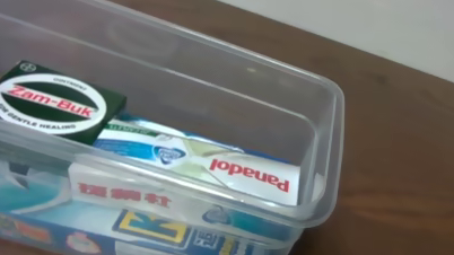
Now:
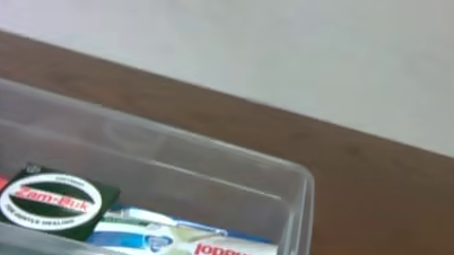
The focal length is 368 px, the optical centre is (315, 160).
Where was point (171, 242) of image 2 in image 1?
[183, 154]
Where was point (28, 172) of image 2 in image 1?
[22, 70]
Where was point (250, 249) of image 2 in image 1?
[270, 169]
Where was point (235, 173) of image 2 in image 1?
[255, 85]
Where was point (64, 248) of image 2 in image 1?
[67, 151]
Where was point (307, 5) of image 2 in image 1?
out of view
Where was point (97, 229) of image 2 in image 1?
[101, 136]
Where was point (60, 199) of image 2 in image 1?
[59, 102]
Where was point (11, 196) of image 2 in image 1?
[4, 95]
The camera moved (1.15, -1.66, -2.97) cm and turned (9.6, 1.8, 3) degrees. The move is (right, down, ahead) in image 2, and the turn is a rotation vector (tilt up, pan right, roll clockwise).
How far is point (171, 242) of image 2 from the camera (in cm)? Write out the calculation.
In image 1: (183, 154)
Lens distortion: small
Corrected for the turn = (183, 154) rotated by (-9.6, -1.8, -3) degrees = (169, 224)
Shift in y = 224 - 242 = -18 px
Pixels from centre = 224 - 160 = 64 px
Depth = (focal length * move down - pixels from centre * move ahead) / shift = (368 * (-1.66) - 64 * (-2.97)) / (-18) = (-610.88 - (-190.08)) / (-18) = -420.8 / (-18) = 23.4 cm
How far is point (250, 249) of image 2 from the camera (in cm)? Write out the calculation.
In image 1: (270, 169)
Lens distortion: small
Corrected for the turn = (270, 169) rotated by (-9.6, -1.8, -3) degrees = (259, 234)
Shift in y = 234 - 249 = -15 px
Pixels from centre = 234 - 160 = 74 px
Depth = (focal length * move down - pixels from centre * move ahead) / shift = (368 * (-1.66) - 74 * (-2.97)) / (-15) = (-610.88 - (-219.78)) / (-15) = -391.1 / (-15) = 26.1 cm
